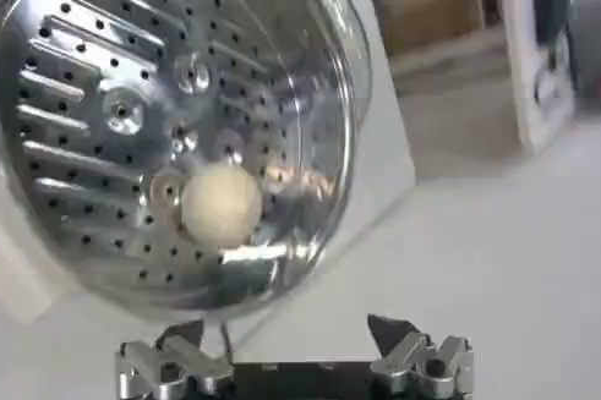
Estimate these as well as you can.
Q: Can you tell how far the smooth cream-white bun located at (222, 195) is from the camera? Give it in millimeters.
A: Approximately 333 millimeters.
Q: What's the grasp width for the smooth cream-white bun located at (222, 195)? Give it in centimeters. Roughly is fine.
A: My estimate is 7 centimeters.
